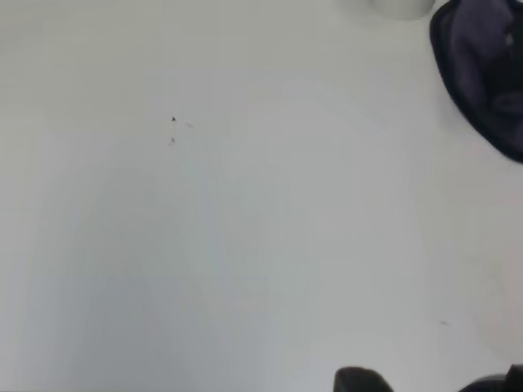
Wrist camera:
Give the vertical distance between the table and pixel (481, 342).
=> Its height is 0 millimeters.
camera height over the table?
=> It's 469 millimeters up.
